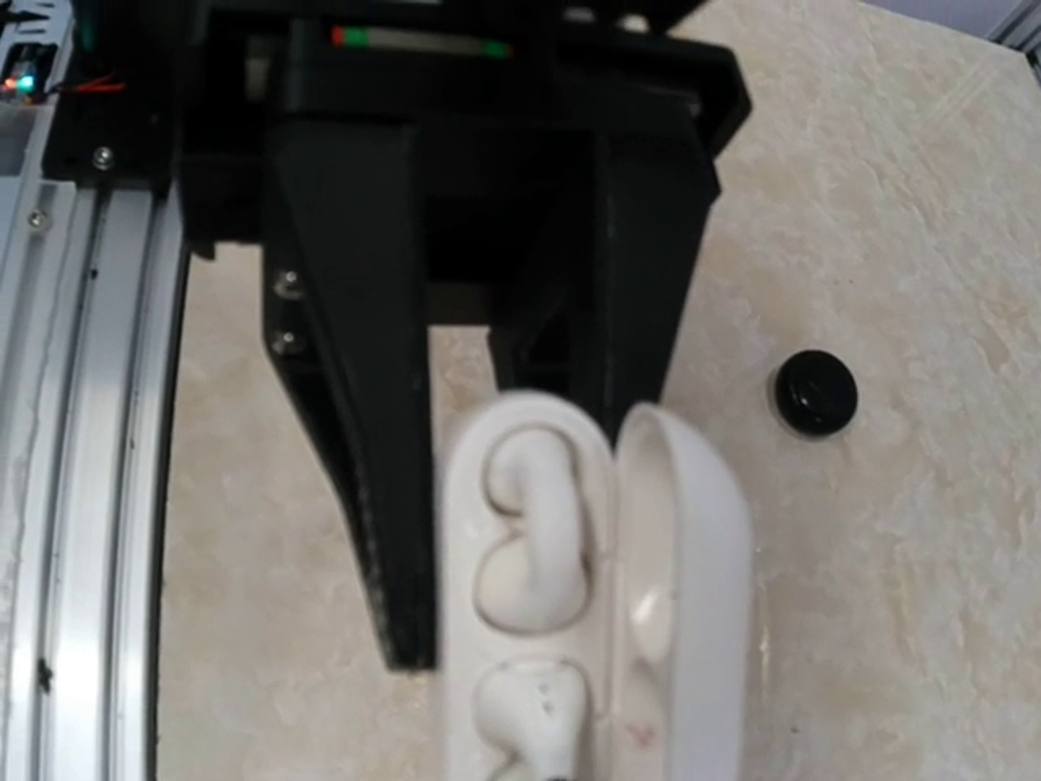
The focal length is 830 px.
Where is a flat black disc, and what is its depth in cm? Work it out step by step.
Pixel: (814, 394)
Edges: (784, 362), (846, 424)
Size in the image = √((846 − 784)² + (424 − 362)²) = 88 px
True size ≈ 4.9 cm
Depth = focal length × true size ÷ size in the image = 830 × 4.9 ÷ 88 = 46.2 cm
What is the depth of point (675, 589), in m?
0.092
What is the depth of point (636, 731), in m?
0.100
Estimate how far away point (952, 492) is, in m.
0.465
